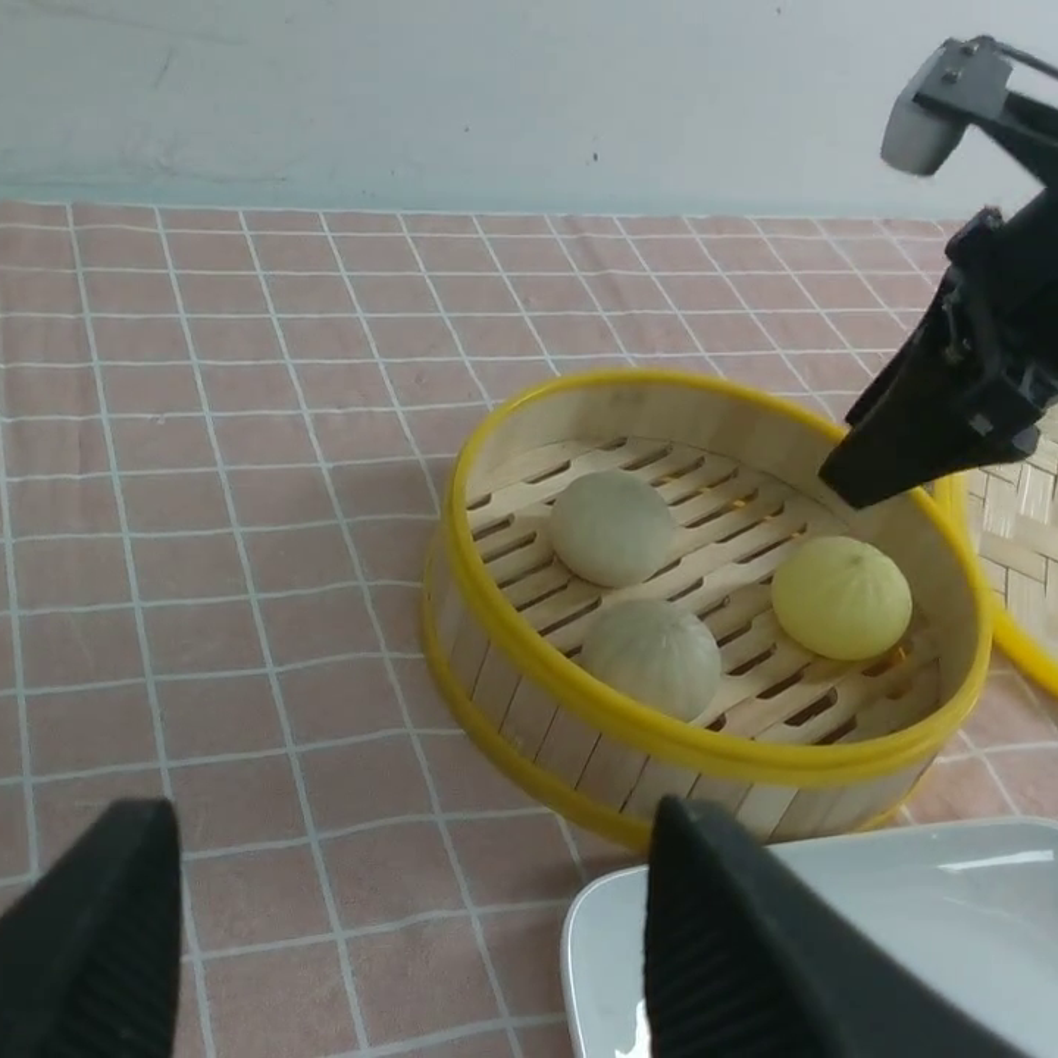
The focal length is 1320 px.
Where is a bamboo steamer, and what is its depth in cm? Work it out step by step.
Location: (613, 758)
Edge pixels: (440, 528), (966, 716)
Size in pixels = sqrt((966 - 440)^2 + (716 - 528)^2) = 559 px
Real size ≈ 20.7 cm
Depth = focal length * real size / size in pixels = 1320 * 20.7 / 559 = 48.9 cm
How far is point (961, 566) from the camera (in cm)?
56.0
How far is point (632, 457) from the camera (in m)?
0.628
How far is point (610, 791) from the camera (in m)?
0.487
